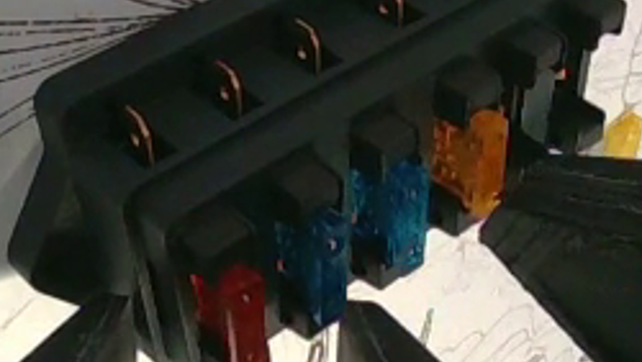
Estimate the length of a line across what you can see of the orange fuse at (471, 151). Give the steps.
Real size ≈ 1.6 cm
Opposite edges: (471, 116), (471, 216)
Size in the image = 216 - 116 = 100 px
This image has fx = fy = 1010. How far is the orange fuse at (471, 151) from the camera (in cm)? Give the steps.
Depth = focal length · real size / size in the image = 1010 · 1.6 / 100 = 16.2 cm
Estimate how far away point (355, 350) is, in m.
0.12
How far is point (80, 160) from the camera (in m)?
0.14
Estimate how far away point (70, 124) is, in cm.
13.7
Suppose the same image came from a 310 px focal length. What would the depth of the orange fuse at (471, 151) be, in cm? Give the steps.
Depth = focal length · real size / size in the image = 310 · 1.6 / 100 = 5.0 cm
